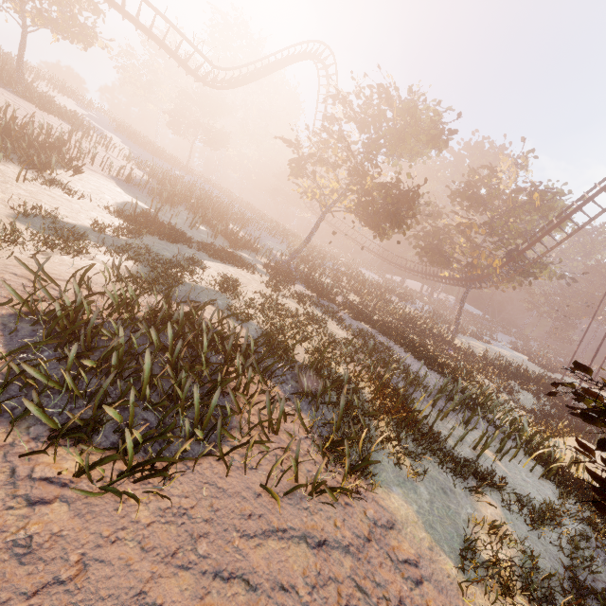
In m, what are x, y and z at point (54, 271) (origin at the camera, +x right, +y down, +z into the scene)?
(-6.08, -0.78, 7.41)

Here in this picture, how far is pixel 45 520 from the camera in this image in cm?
295

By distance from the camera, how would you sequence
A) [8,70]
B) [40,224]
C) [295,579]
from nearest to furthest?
[295,579], [40,224], [8,70]

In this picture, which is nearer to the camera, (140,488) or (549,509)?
(140,488)

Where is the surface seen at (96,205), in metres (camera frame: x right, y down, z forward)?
(-9.16, -4.30, 13.41)

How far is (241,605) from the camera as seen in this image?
312 cm

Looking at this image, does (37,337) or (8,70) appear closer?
(37,337)

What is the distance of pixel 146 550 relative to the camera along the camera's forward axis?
10.2ft

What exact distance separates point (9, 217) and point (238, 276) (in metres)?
8.39

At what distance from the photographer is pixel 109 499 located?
338 centimetres

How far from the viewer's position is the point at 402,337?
19891mm

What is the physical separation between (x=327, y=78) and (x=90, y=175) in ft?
97.0

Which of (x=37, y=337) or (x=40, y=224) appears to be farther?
(x=40, y=224)

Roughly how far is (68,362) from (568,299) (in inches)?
3646

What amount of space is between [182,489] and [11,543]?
5.27 ft

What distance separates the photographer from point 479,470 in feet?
27.5

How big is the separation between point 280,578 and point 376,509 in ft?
7.88

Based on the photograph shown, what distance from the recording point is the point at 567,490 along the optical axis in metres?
9.64

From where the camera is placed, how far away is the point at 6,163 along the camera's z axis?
39.6 feet

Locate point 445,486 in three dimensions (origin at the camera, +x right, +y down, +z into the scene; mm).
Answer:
(3287, 4226, 6988)

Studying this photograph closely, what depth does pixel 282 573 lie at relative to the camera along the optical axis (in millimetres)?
3615

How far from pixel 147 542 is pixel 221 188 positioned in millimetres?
49646

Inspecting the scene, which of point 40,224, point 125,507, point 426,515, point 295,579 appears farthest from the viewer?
point 40,224
